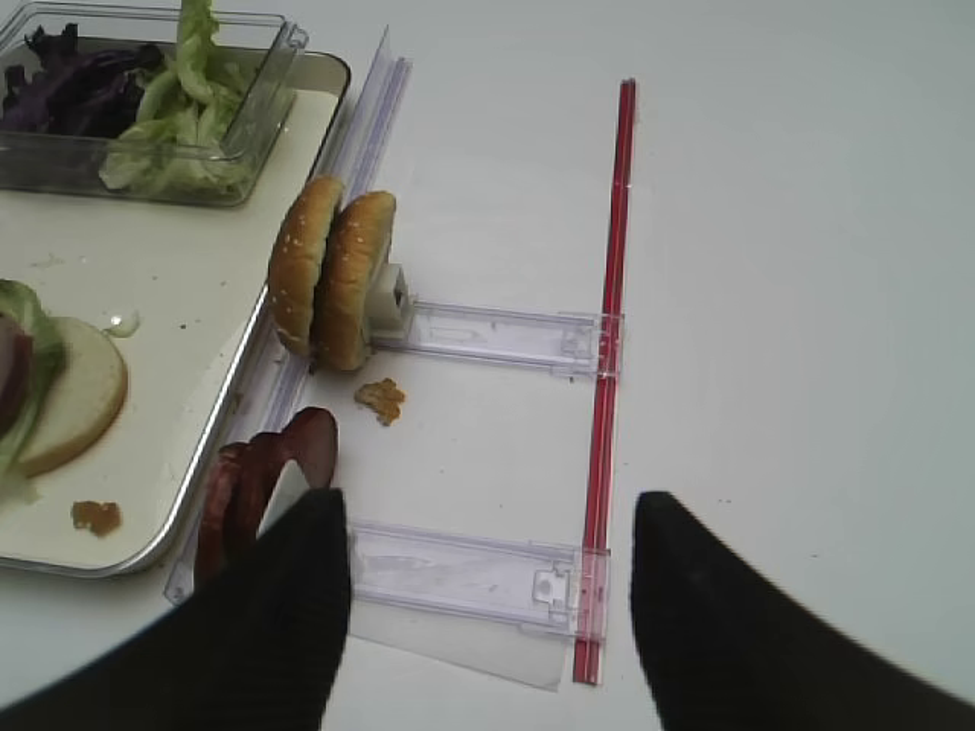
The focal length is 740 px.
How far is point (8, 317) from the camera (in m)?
0.369
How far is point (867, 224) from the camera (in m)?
0.445
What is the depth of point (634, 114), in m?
0.507
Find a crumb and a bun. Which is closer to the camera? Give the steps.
Crumb: pixel (381, 396), depth ≈ 38.3 cm
Bun: pixel (299, 247), depth ≈ 32.0 cm
Depths: 32.0 < 38.3
Closer to the camera: bun
